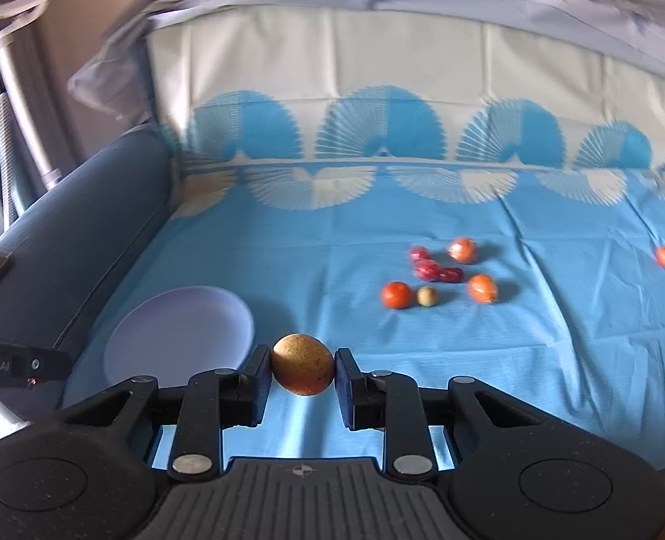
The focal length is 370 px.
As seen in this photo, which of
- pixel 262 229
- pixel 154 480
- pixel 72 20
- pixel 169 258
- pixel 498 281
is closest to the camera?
pixel 154 480

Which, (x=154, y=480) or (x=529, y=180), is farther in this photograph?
(x=529, y=180)

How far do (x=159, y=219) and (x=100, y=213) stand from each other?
16.6cm

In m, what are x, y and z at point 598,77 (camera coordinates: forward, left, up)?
(0.619, -0.628, 0.440)

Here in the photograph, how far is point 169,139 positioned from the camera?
29.47 inches

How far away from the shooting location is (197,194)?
2.532 ft

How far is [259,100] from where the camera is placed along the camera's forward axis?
28.11 inches

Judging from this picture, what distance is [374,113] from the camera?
0.721m

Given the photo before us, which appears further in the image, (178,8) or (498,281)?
(178,8)

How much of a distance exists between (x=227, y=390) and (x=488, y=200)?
2.177ft

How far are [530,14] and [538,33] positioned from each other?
0.164 feet

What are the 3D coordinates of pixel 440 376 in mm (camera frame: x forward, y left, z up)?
(389, -120, -116)

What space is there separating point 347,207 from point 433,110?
286 mm

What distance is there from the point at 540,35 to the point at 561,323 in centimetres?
62.1

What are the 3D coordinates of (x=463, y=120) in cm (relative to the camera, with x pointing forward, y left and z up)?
(71.3, -28.1, 31.3)

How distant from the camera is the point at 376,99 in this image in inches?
27.84

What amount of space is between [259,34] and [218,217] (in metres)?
0.394

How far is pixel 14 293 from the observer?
0.348 metres

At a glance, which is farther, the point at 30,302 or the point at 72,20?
the point at 72,20

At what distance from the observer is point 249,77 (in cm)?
69.2

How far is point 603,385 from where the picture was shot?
0.335 m

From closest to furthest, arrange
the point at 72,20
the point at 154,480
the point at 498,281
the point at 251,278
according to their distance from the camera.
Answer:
the point at 154,480, the point at 498,281, the point at 251,278, the point at 72,20

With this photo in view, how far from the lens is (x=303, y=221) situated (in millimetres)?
657
